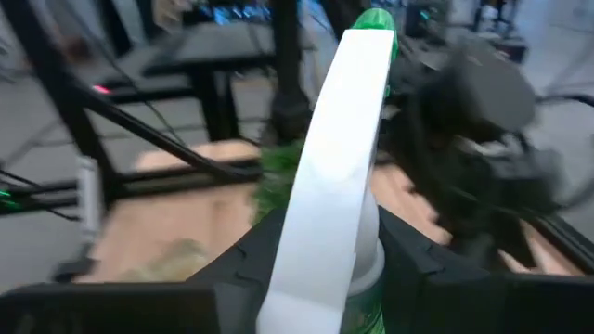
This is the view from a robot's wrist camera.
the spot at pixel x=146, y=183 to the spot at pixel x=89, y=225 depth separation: 10.2 cm
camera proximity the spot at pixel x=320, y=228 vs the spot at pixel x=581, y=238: the spot at pixel x=320, y=228
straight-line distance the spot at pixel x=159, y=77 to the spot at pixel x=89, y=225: 67.9 cm
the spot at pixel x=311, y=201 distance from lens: 6.6 cm
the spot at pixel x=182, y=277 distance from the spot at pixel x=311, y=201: 30.8 cm
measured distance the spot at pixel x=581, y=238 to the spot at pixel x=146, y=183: 75.9 cm
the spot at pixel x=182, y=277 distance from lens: 32.6 cm
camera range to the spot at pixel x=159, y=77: 104.5 cm
